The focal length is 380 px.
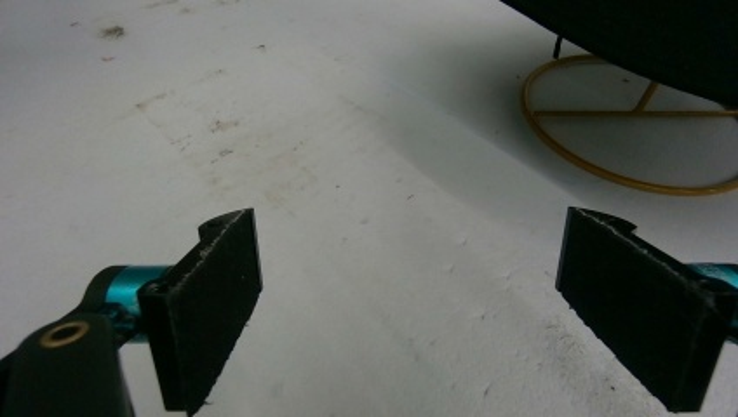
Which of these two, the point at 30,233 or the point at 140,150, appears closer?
the point at 30,233

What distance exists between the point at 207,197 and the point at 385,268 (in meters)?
0.116

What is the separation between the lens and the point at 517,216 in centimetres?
21.4

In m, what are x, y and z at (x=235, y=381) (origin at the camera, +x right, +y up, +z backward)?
(-0.056, -0.074, -0.159)

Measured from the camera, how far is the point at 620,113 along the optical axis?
27.0cm

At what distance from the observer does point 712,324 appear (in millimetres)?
62

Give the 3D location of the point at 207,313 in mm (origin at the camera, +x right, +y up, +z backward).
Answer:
(-31, -21, -74)

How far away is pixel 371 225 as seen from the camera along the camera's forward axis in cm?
21.2

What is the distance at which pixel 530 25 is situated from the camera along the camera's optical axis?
1.202 feet

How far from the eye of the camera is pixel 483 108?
0.918 ft

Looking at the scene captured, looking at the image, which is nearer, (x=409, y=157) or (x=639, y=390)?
(x=639, y=390)

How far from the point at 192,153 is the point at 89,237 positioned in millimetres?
78

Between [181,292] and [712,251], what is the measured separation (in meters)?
0.251

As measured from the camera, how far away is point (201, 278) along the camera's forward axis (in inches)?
2.82

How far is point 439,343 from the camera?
16.9 cm

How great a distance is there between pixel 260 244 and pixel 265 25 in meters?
0.268

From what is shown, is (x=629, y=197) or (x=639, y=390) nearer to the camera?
(x=639, y=390)

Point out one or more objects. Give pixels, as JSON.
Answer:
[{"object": "thin gold wire stand", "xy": [625, 113]}]
